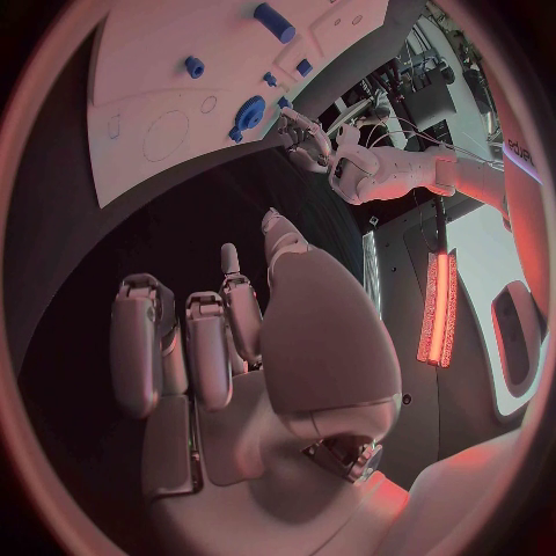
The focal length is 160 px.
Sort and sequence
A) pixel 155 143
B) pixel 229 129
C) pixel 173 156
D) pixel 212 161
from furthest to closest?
pixel 212 161, pixel 229 129, pixel 173 156, pixel 155 143

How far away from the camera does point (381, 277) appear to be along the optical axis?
1787 mm

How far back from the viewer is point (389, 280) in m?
1.64

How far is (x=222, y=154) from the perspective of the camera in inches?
12.07

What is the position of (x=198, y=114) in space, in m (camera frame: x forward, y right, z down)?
(0.144, -0.096, -0.168)

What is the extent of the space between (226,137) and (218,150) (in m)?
0.04

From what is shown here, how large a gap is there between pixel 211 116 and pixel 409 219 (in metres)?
2.89

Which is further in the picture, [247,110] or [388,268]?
[388,268]

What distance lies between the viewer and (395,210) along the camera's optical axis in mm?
2130

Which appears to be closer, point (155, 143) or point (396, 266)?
point (155, 143)

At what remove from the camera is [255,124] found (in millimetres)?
238

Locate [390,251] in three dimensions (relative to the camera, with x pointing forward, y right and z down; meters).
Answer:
(1.885, 1.705, -0.300)

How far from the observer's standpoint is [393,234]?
202.0 cm

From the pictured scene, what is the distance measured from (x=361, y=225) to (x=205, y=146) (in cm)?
297.6

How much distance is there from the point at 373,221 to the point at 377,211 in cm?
16.9

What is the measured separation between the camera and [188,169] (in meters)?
0.25

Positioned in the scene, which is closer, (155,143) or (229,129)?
(155,143)

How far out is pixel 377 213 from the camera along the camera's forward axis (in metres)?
2.35

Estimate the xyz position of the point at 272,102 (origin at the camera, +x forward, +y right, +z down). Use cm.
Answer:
(24.3, -0.2, -28.7)

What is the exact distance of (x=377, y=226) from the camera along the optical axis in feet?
8.00

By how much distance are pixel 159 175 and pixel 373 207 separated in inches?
119.76

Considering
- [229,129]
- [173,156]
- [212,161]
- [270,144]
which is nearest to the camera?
[173,156]

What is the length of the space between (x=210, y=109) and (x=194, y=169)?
13.9 centimetres
